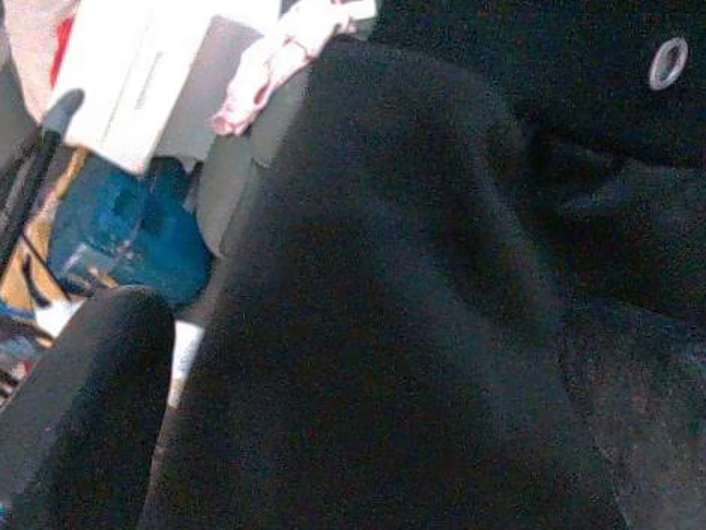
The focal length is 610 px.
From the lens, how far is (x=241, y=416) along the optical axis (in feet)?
0.311

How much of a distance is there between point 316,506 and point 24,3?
48.50 inches

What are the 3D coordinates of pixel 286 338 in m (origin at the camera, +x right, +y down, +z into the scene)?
(-0.011, 0.012, 0.097)

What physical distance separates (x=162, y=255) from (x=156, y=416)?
0.961m

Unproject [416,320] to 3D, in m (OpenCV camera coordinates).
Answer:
(0.011, 0.009, 0.101)

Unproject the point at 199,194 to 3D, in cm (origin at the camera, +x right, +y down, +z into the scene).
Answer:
(-25.1, -11.5, 97.7)

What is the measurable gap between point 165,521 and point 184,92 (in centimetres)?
93.7

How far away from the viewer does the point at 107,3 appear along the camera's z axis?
2.906 feet

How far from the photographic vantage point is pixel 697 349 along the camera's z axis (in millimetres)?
74

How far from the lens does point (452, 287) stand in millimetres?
106

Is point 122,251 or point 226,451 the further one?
point 122,251

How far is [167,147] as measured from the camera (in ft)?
3.322

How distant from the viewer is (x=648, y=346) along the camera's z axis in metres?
0.080

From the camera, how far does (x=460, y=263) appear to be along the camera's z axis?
0.107 m

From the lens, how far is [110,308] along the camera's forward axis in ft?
0.268

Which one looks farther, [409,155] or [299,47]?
[299,47]

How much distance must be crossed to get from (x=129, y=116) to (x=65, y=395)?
98.4 centimetres

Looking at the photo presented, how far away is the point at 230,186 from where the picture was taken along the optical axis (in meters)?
0.919

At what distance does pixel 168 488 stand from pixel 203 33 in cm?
91.0

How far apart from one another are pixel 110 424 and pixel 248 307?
3.2cm
